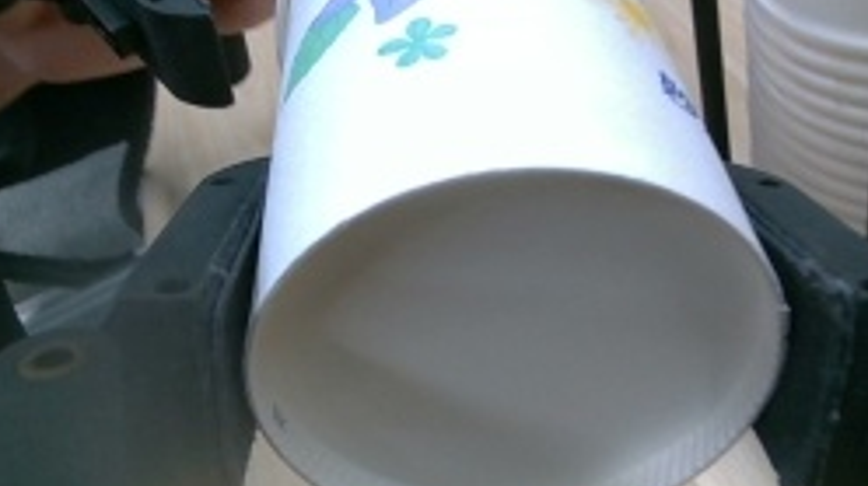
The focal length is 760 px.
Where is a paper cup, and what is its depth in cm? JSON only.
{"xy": [519, 316], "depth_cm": 6.4}
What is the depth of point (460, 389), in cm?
6.9
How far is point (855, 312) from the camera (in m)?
0.06
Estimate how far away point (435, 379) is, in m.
0.07
